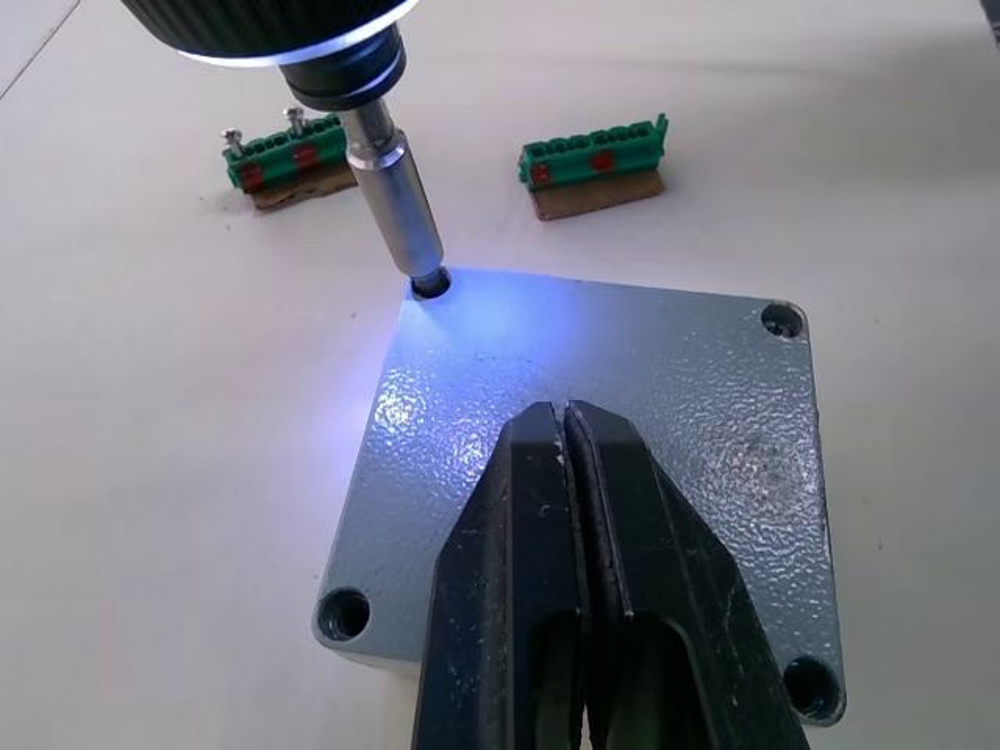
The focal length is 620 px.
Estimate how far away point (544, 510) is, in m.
0.067
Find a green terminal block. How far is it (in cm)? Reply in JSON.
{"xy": [557, 163], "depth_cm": 17.7}
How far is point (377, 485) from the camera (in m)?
0.097
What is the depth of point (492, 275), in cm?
10.7
